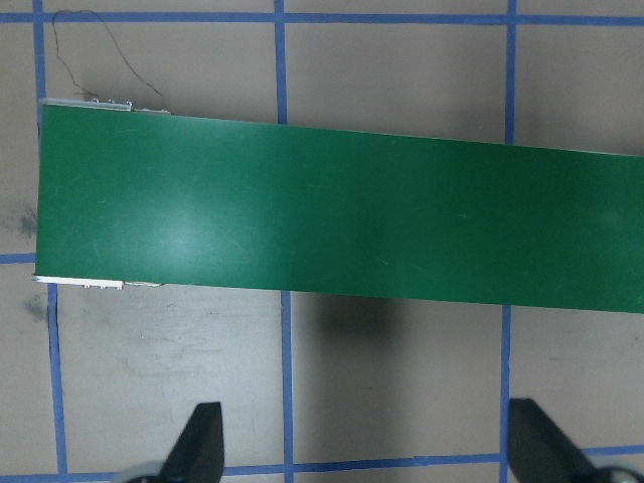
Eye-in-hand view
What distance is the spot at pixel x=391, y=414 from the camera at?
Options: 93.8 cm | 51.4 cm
51.4 cm
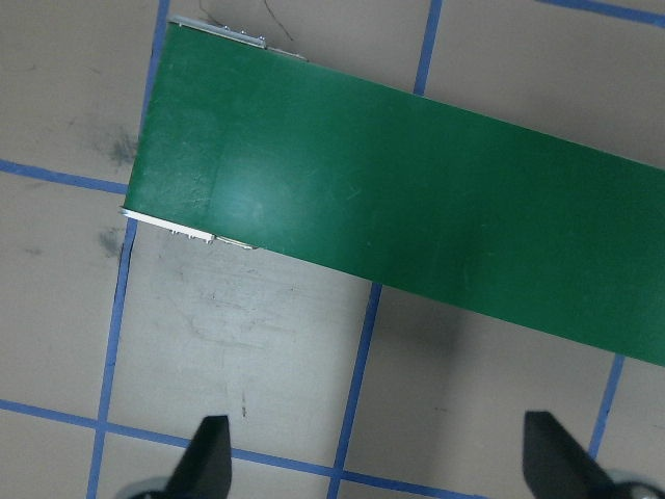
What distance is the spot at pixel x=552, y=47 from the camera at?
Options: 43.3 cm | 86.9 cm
43.3 cm
